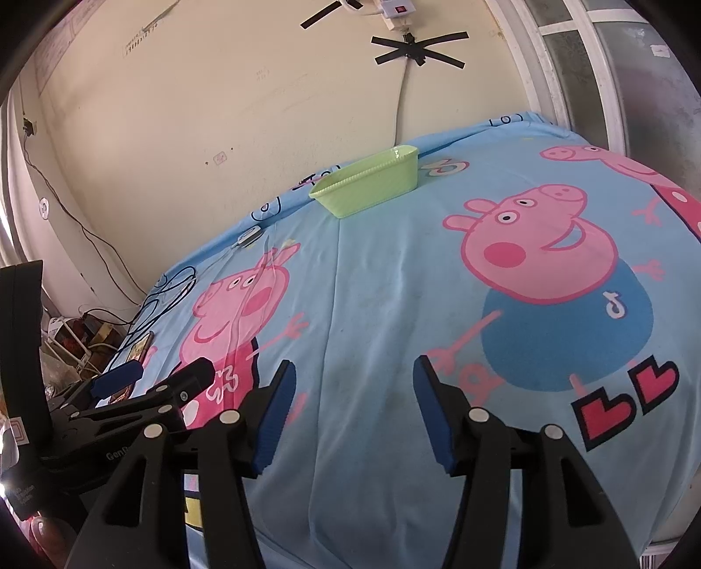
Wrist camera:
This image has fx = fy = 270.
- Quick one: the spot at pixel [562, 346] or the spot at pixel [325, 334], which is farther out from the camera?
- the spot at pixel [325, 334]
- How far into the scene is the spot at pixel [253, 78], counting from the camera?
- 41.4 cm
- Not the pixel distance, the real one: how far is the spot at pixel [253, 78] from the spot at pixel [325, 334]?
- 58.9 cm
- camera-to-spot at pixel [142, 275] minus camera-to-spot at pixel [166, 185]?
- 15.5 cm
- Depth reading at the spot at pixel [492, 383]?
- 12.3 cm
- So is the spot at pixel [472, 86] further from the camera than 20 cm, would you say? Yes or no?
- yes
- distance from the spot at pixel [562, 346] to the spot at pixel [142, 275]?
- 101.8 cm
